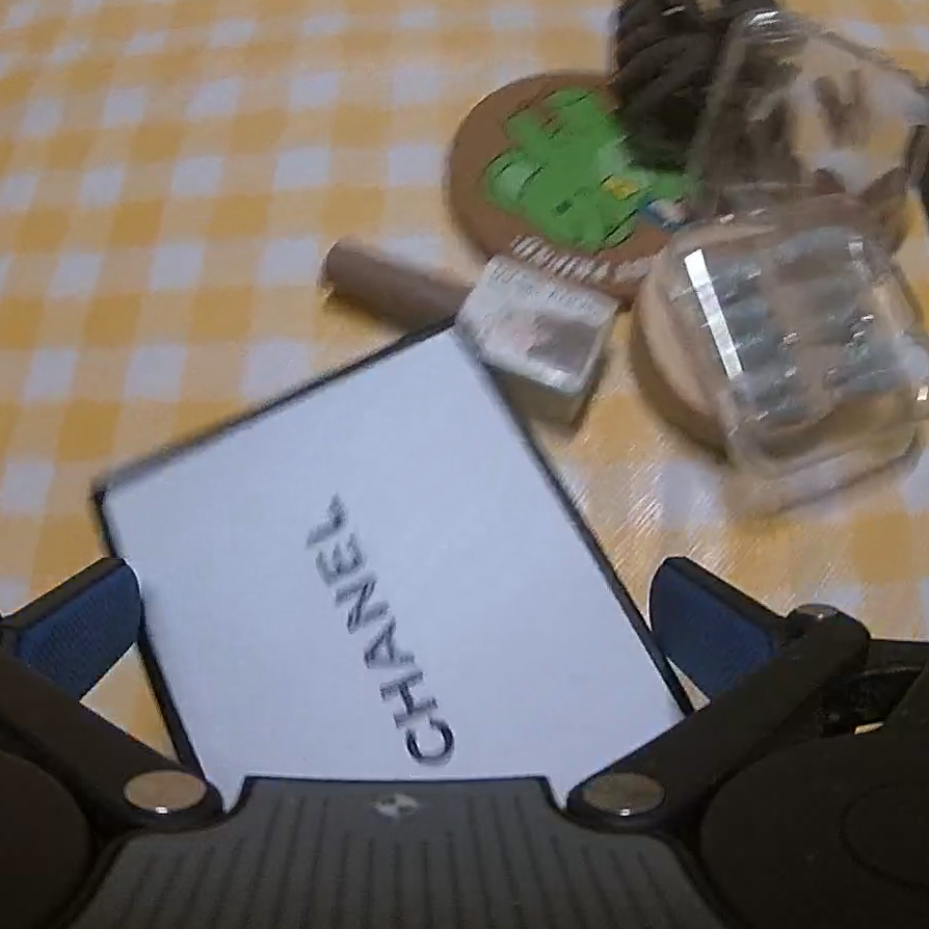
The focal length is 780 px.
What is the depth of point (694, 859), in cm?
5.2
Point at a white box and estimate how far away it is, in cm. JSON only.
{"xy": [354, 511], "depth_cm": 14.4}
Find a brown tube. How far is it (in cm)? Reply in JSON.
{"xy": [385, 276], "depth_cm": 22.5}
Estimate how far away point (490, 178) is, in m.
0.247
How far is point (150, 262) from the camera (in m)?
0.252
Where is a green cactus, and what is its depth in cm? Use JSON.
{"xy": [561, 177], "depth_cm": 24.5}
